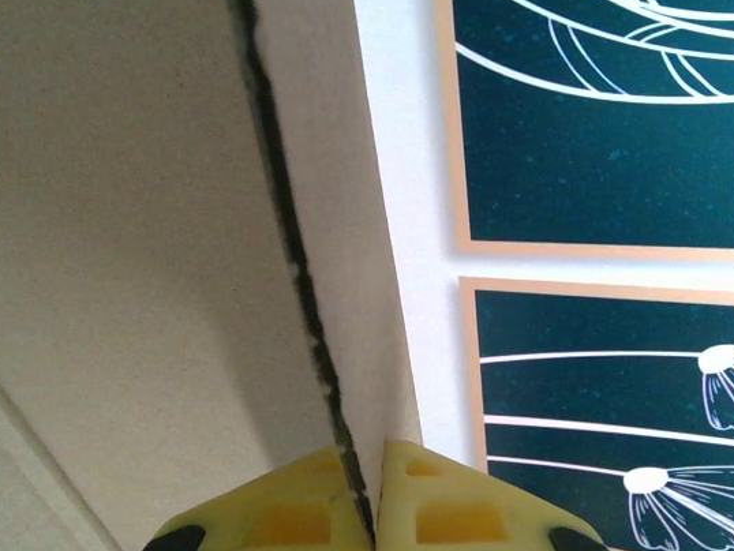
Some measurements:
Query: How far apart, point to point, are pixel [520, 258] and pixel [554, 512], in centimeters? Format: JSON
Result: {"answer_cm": 32.3}
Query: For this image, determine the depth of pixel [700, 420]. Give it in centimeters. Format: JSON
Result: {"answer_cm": 40.8}
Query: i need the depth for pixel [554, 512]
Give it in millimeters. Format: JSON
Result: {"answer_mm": 69}
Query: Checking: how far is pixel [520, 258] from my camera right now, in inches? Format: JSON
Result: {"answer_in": 14.9}
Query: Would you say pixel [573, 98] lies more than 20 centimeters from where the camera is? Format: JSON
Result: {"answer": true}
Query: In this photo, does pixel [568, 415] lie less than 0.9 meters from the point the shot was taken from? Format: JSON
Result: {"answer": true}
